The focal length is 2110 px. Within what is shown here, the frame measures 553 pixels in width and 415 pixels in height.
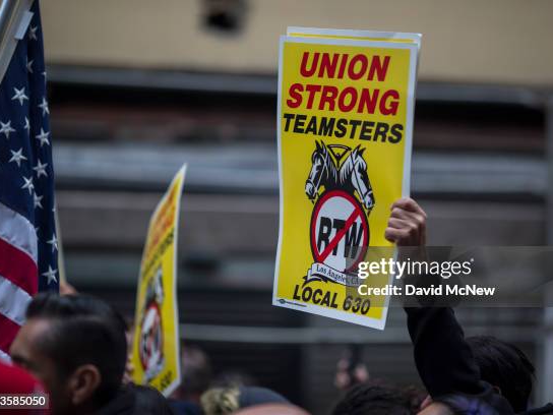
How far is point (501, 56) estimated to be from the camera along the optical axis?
643 inches

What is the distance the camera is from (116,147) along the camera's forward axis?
18181 millimetres

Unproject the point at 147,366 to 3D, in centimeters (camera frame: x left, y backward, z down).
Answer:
(52, -855, 64)

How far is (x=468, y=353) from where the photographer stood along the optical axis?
5130mm

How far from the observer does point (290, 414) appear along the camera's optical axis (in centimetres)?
463

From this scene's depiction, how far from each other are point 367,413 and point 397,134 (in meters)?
0.86

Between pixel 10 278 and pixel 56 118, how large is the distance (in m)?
11.7

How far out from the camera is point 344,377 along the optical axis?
13107 millimetres

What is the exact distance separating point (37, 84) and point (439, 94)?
10909 millimetres

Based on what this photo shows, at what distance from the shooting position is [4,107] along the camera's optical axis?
6490mm

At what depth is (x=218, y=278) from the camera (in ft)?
61.0

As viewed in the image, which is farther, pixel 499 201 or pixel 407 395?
pixel 499 201

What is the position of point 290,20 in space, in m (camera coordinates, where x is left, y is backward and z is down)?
(-0.11, -16.64, -1.47)

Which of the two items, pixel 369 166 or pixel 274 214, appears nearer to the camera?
pixel 369 166

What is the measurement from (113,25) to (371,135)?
1100 centimetres

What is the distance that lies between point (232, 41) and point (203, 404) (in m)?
9.43

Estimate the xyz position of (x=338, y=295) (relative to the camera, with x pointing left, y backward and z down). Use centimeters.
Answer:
(-17, -571, 24)

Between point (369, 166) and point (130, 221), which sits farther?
point (130, 221)

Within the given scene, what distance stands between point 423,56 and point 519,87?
0.89 meters

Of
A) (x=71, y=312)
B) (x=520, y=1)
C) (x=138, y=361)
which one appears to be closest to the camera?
(x=71, y=312)

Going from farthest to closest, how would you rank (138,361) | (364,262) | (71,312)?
1. (138,361)
2. (364,262)
3. (71,312)

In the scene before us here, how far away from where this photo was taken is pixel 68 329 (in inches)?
183

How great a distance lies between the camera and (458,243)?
1832 cm
